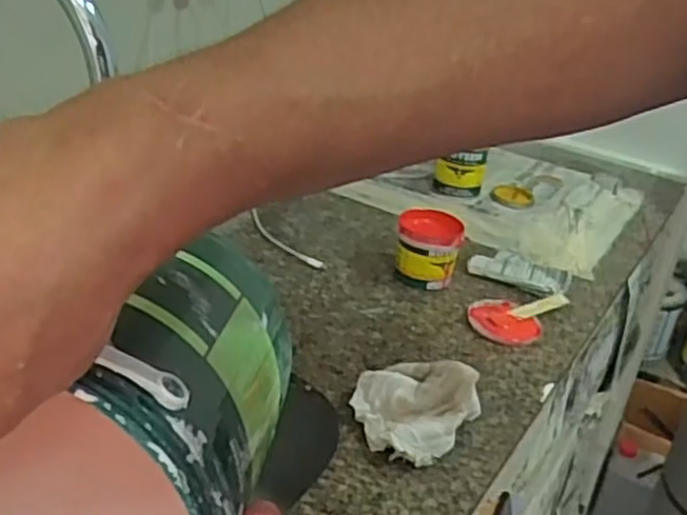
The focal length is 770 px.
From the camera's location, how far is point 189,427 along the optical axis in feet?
0.890

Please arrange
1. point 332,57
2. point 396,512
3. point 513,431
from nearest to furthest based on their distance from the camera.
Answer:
point 332,57 < point 396,512 < point 513,431

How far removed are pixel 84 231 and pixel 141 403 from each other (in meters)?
0.087

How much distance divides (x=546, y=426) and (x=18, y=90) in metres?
0.726

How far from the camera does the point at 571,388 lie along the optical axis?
105.5 cm

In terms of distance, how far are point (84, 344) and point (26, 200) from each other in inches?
1.78

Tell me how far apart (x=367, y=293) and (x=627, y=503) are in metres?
1.212

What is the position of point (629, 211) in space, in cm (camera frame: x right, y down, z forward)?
(44.6, -7.3, 119.9)

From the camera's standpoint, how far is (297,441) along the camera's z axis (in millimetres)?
766

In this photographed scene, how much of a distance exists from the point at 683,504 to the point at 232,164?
1.370 m

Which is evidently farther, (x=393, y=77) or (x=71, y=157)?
(x=393, y=77)

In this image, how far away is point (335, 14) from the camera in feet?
0.748

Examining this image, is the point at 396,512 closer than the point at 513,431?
Yes

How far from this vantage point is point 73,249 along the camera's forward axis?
197mm

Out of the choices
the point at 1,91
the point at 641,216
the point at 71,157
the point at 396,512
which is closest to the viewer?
the point at 71,157

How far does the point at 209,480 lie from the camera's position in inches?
10.69

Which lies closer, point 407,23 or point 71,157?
point 71,157

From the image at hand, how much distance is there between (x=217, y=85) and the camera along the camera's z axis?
0.206 metres

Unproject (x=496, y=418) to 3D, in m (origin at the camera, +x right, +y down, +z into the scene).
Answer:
(0.141, 0.148, 0.716)

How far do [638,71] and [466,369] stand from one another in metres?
0.435

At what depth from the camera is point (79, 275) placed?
0.200 meters

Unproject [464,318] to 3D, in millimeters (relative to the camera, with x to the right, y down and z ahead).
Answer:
(136, 69, 872)

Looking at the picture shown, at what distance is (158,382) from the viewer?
266mm
